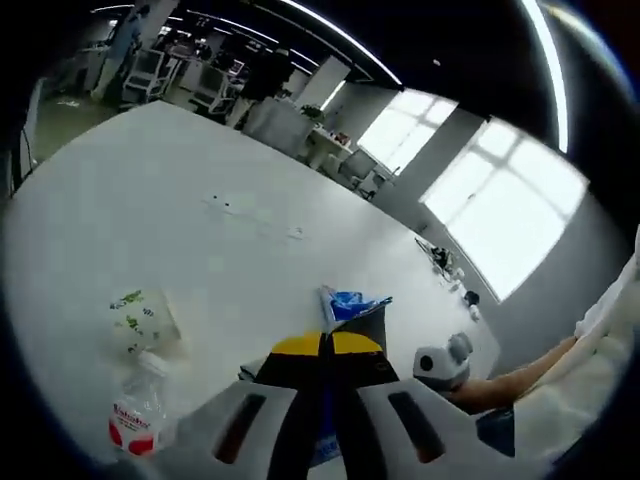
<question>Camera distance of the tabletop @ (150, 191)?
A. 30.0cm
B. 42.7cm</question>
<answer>A.</answer>
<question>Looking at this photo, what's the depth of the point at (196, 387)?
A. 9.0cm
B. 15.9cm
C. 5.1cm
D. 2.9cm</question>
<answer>B.</answer>
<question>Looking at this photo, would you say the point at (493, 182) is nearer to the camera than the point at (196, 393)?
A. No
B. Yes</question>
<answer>A.</answer>
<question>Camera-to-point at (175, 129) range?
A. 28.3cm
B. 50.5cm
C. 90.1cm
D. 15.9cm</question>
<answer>B.</answer>
